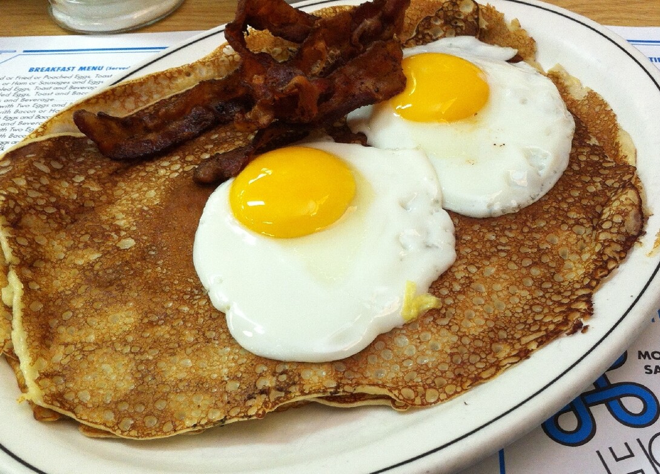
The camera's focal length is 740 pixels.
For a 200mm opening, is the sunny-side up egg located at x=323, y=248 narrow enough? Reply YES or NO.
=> YES.
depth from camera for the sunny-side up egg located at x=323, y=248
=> About 253mm.
